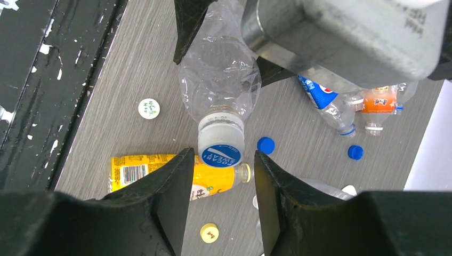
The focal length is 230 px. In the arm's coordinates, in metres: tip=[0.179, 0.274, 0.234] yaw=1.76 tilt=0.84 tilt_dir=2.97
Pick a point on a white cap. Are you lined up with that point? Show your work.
White cap: pixel (220, 127)
Going straight down, the gripper lands at: (222, 154)
Gap right in the picture ≈ -0.003 m
Gap up in the picture ≈ 0.019 m
Picture right, in the arm's axes = (cos(yaw), sin(yaw)) = (cos(1.76), sin(1.76)) = (-0.188, 0.982)
Picture up, in the arm's axes = (-sin(yaw), cos(yaw)) = (-0.982, -0.188)
Move = gap right × picture right + gap up × picture up = -0.003 × (-0.188, 0.982) + 0.019 × (-0.982, -0.188) = (-0.018, -0.007) m
New position = tip + move = (0.179, 0.274) + (-0.018, -0.007) = (0.161, 0.267) m
Distance to move = √((-0.018)² + (-0.007)²) = 0.019 m
Lined up (within 0.02 m)? 0.019 < 0.02, so yes
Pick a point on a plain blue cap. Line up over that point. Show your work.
Plain blue cap: pixel (266, 143)
Going straight down, the gripper lands at: (222, 154)
Gap right in the picture ≈ 0.158 m
Gap up in the picture ≈ -0.036 m (measured in the arm's xy plane; from this camera angle, the point appears above the landing spot)
Picture right, in the arm's axes = (cos(yaw), sin(yaw)) = (cos(1.76), sin(1.76)) = (-0.188, 0.982)
Picture up, in the arm's axes = (-sin(yaw), cos(yaw)) = (-0.982, -0.188)
Move = gap right × picture right + gap up × picture up = 0.158 × (-0.188, 0.982) + (-0.036) × (-0.982, -0.188) = (0.006, 0.162) m
New position = tip + move = (0.179, 0.274) + (0.006, 0.162) = (0.185, 0.436) m
Distance to move = √(0.006² + 0.162²) = 0.162 m
Lined up before the move (within 0.02 m)? 0.162 ≥ 0.02, so no
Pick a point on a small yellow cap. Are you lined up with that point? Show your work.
Small yellow cap: pixel (209, 229)
Going straight down, the gripper lands at: (222, 154)
Gap right in the picture ≈ 0.057 m (measured in the arm's xy plane; from this camera angle, the point appears left of the landing spot)
Gap up in the picture ≈ -0.177 m
Picture right, in the arm's axes = (cos(yaw), sin(yaw)) = (cos(1.76), sin(1.76)) = (-0.188, 0.982)
Picture up, in the arm's axes = (-sin(yaw), cos(yaw)) = (-0.982, -0.188)
Move = gap right × picture right + gap up × picture up = 0.057 × (-0.188, 0.982) + (-0.177) × (-0.982, -0.188) = (0.163, 0.089) m
New position = tip + move = (0.179, 0.274) + (0.163, 0.089) = (0.342, 0.363) m
Distance to move = √(0.163² + 0.089²) = 0.186 m
Lined up (within 0.02 m)? 0.186 ≥ 0.02, so no
